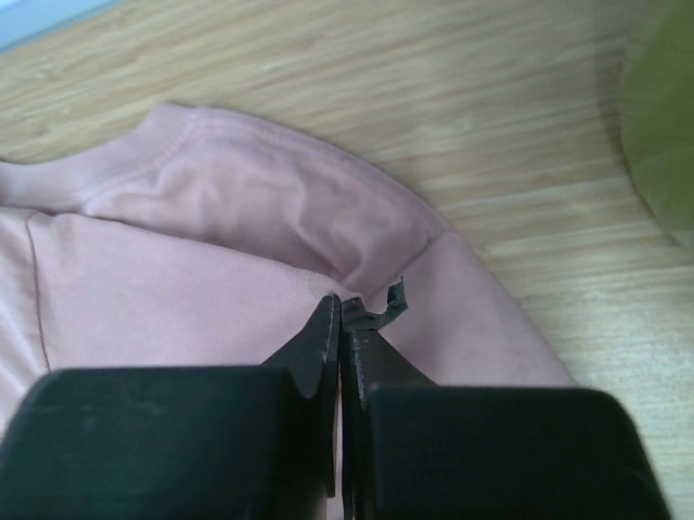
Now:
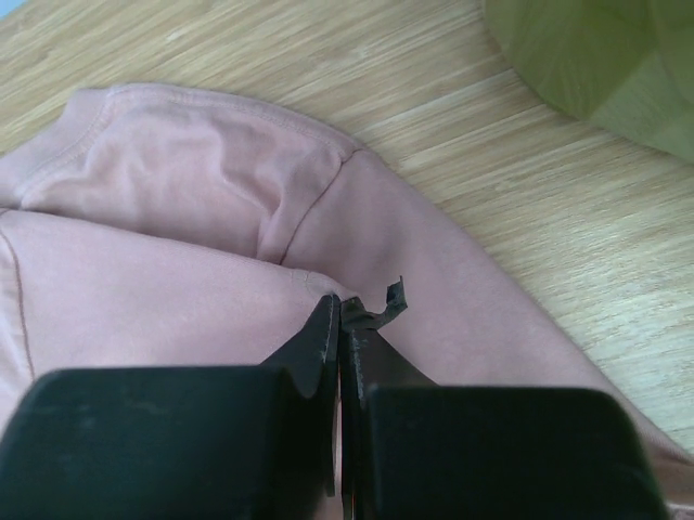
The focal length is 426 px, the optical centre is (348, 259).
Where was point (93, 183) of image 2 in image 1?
[162, 200]
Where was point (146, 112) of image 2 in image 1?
[230, 142]
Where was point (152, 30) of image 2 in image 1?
[247, 55]
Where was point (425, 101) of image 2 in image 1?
[525, 190]
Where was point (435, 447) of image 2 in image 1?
on the gripper
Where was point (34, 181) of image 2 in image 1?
[103, 186]
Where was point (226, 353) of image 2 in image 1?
hidden
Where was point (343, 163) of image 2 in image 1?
[429, 241]
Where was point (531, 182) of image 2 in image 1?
[623, 298]
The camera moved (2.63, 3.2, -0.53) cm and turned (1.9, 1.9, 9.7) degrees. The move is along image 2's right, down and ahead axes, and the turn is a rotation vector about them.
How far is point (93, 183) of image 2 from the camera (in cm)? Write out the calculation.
In image 1: (162, 200)
Lens distortion: small
Without the rotation = (162, 200) rotated by (-1.9, -1.9, -9.7) degrees = (139, 247)
Parallax in y = 247 − 183 = 64 px
Pixels from centre = 247 − 259 = -12 px
Depth = (focal length × move down − pixels from centre × move ahead) / parallax = (426 × 3.2 − (-12) × (-0.53)) / 64 = (1363.2 − 6.36) / 64 = 1356.84 / 64 = 21.2 cm
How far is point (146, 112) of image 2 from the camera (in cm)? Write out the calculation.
In image 1: (230, 142)
Lens distortion: small
Without the rotation = (230, 142) rotated by (-1.9, -1.9, -9.7) degrees = (199, 179)
Parallax in y = 179 − 112 = 67 px
Pixels from centre = 179 − 259 = -80 px
Depth = (focal length × move down − pixels from centre × move ahead) / parallax = (426 × 3.2 − (-80) × (-0.53)) / 67 = (1363.2 − 42.4) / 67 = 1320.8 / 67 = 19.7 cm
